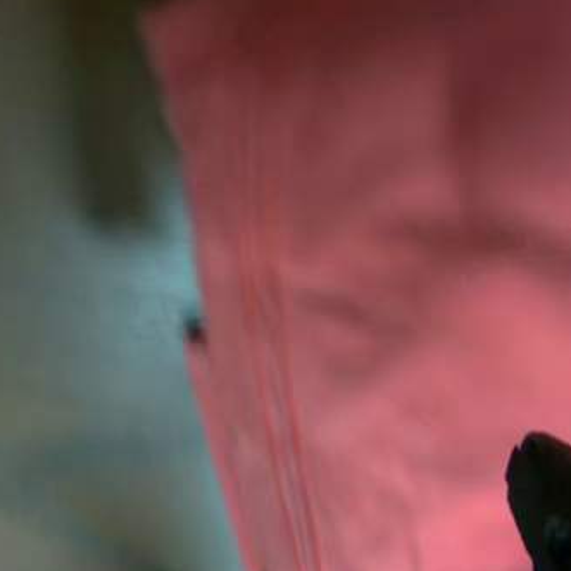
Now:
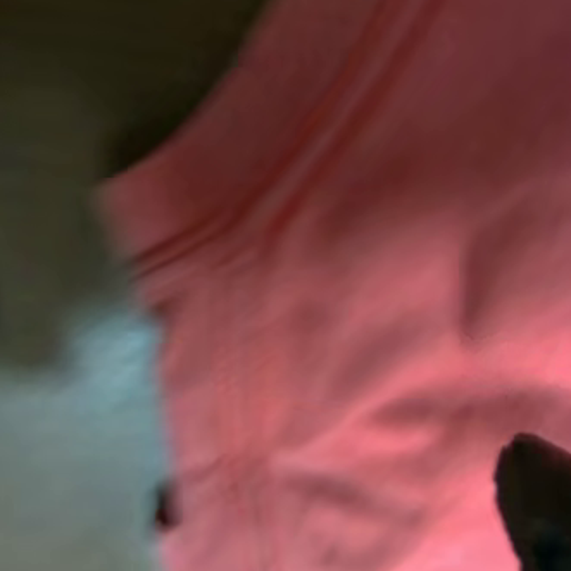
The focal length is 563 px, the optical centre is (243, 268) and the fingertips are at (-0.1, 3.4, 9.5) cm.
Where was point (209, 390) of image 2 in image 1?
[228, 208]
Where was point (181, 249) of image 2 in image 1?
[209, 72]
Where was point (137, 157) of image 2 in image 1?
out of view
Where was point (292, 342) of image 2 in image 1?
[299, 161]
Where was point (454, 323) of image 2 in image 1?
[441, 147]
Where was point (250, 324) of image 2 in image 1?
[263, 142]
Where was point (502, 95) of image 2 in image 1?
out of view
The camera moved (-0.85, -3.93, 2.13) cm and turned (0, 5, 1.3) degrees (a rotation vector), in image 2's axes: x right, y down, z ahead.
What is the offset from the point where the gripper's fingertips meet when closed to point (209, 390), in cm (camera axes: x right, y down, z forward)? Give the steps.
Match in image 1: (228, 208)
Lens distortion: small
Corrected for the turn = (228, 208) rotated by (0, -5, -1.3) degrees = (177, 209)
Shift in y = 209 - 390 = -181 px
Pixels from centre = 209 - 268 = -59 px
Depth = (focal length · move down - pixels from centre · move ahead) / shift = (563 · (-3.93) - (-59) · 2.13) / (-181) = (-2212.59 - (-125.67)) / (-181) = -2086.92 / (-181) = 11.5 cm
Right of the camera = (x - centre x) · depth / focal length = (209 - 243) · 11.5 / 563 = -0.7 cm
Down from the camera = (y - centre y) · depth / focal length = (390 - 268) · 11.5 / 563 = 2.5 cm
From the fingertips = (right, down, depth) - fingertips = (-0.7, 2.5, 11.5) - (-0.1, 3.4, 9.5) = (-0.6, -0.9, 2.0) cm
Would closing now pinch that exact spot? no
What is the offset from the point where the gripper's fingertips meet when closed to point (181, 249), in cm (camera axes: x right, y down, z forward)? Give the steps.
Match in image 1: (209, 72)
Lens distortion: small
Corrected for the turn = (209, 72) rotated by (0, -5, -1.3) degrees = (155, 72)
Shift in y = 72 - 249 = -177 px
Pixels from centre = 72 - 268 = -196 px
Depth = (focal length · move down - pixels from centre · move ahead) / shift = (563 · (-3.93) - (-196) · 2.13) / (-177) = (-2212.59 - (-417.48)) / (-177) = -1795.11 / (-177) = 10.1 cm
Right of the camera = (x - centre x) · depth / focal length = (181 - 243) · 10.1 / 563 = -1.1 cm
Down from the camera = (y - centre y) · depth / focal length = (249 - 268) · 10.1 / 563 = -0.3 cm
From the fingertips = (right, down, depth) - fingertips = (-1.1, -0.3, 10.1) - (-0.1, 3.4, 9.5) = (-1.0, -3.7, 0.6) cm
Would closing now pinch that exact spot? no
